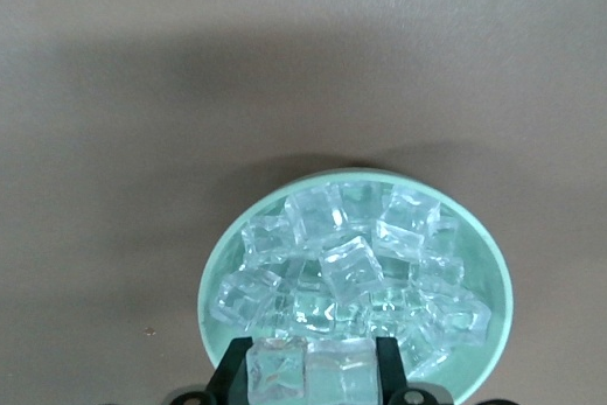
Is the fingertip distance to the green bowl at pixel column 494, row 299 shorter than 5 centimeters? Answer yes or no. no
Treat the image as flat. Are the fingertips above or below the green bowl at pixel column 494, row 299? below
